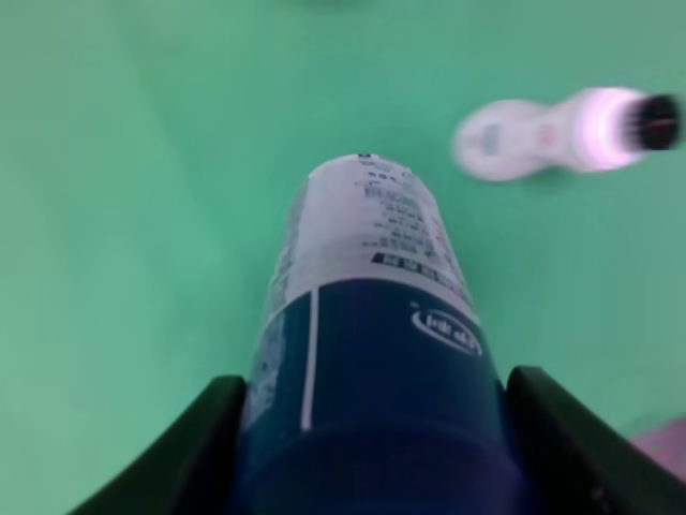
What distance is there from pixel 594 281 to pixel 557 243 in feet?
0.15

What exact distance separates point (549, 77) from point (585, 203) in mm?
94

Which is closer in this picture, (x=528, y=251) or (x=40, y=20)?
(x=40, y=20)

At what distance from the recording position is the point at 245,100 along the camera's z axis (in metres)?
0.36

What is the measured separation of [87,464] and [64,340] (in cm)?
6.8

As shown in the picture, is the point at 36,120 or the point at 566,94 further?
the point at 566,94

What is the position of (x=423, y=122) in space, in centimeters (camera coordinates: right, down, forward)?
(5.1, -8.2, 40.9)

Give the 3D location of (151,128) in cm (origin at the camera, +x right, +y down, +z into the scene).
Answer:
(-10.0, -6.6, 34.6)

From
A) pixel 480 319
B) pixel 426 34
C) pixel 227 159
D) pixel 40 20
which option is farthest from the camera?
pixel 480 319

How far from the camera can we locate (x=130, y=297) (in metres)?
0.35

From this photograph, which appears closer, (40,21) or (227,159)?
(40,21)

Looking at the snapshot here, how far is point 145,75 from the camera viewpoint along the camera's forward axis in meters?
0.34

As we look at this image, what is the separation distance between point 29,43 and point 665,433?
0.52m

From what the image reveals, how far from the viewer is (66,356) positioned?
1.117 ft

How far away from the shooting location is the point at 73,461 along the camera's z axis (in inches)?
13.65

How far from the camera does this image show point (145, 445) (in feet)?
1.19

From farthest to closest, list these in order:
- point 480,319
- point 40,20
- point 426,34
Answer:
point 480,319
point 426,34
point 40,20

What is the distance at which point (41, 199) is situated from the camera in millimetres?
329

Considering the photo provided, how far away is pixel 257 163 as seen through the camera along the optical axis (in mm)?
369

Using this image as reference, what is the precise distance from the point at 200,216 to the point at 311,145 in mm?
76

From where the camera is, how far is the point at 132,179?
344 millimetres

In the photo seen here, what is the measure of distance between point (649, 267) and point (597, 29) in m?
0.18

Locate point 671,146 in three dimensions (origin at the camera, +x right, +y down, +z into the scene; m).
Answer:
(0.161, -0.053, 0.322)
